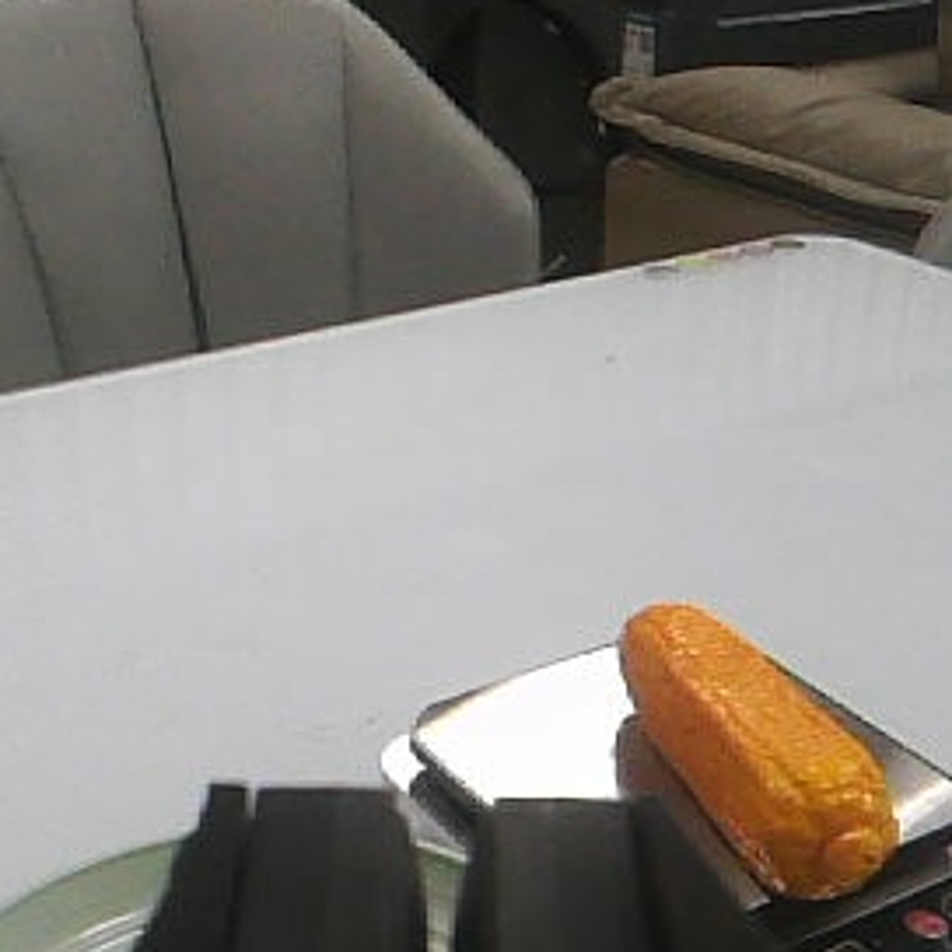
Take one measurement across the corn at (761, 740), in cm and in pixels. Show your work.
Real size ≈ 4.5 cm
Edge pixels: (694, 794), (811, 700)
Apparent size = √((811 − 694)² + (794 − 700)²) = 150 px
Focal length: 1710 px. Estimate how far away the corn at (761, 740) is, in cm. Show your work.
Distance = focal length × real size ÷ apparent size = 1710 × 4.5 ÷ 150 = 51.3 cm
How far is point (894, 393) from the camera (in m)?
0.942
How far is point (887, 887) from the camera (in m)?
0.517
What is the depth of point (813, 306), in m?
1.077
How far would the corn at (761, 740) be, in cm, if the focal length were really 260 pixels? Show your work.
Distance = focal length × real size ÷ apparent size = 260 × 4.5 ÷ 150 = 7.8 cm
